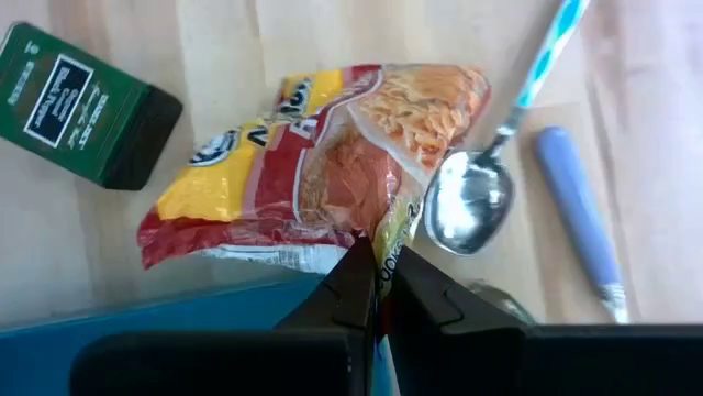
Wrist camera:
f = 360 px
Query: the point at column 612, row 44 further than 400 millimetres from cam
Yes or no?
Result: No
Query: The point at column 656, row 53 is it farther from camera than the point at column 355, row 250? Yes or no?
Result: Yes
Query: How far off is the point at column 181, row 143 from the point at column 355, row 250? In mm, please.
Result: 160
Query: For this image, determine the depth of the point at column 79, row 211. In mm, please.
Result: 212
Query: Depth estimate for the point at column 679, row 74, please. In mm, please.
Result: 191
Query: Camera distance of the point at column 566, row 289? In mm, please.
Result: 193
Query: Find the real distance, not the image one, between the point at column 79, row 211 and the point at column 612, row 44. In mm, please.
Result: 320
